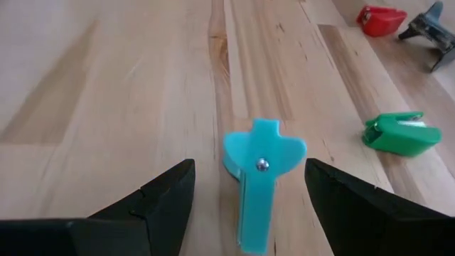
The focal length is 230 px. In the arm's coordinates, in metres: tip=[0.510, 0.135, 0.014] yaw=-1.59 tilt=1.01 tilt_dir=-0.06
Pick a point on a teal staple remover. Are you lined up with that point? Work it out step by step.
Teal staple remover: at (257, 178)
Going straight down, the gripper lands at: (254, 167)
Error right in the image ≈ -0.001 m
Error up in the image ≈ -0.012 m
Image right, in the arm's axes = (cos(yaw), sin(yaw)) = (cos(-1.59), sin(-1.59)) = (-0.019, -1.000)
Image up, in the arm's axes = (-sin(yaw), cos(yaw)) = (1.000, -0.019)
Move = error right · image right + error up · image up = -0.001 · (-0.019, -1.000) + (-0.012) · (1.000, -0.019) = (-0.012, 0.001) m
New position = tip + move = (0.510, 0.135) + (-0.012, 0.001) = (0.498, 0.136) m
Length of the move = √((-0.012)² + 0.001²) = 0.012 m
Lined up (within 0.02 m)? 0.012 < 0.02, so yes
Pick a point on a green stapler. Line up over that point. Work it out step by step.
Green stapler: at (402, 132)
Going straight down, the gripper lands at: (254, 167)
Error right in the image ≈ 0.089 m
Error up in the image ≈ 0.028 m
Image right, in the arm's axes = (cos(yaw), sin(yaw)) = (cos(-1.59), sin(-1.59)) = (-0.019, -1.000)
Image up, in the arm's axes = (-sin(yaw), cos(yaw)) = (1.000, -0.019)
Move = error right · image right + error up · image up = 0.089 · (-0.019, -1.000) + 0.028 · (1.000, -0.019) = (0.026, -0.090) m
New position = tip + move = (0.510, 0.135) + (0.026, -0.090) = (0.536, 0.045) m
Length of the move = √(0.026² + (-0.090)²) = 0.094 m
Lined up before moving (within 0.02 m)? 0.094 ≥ 0.02, so no
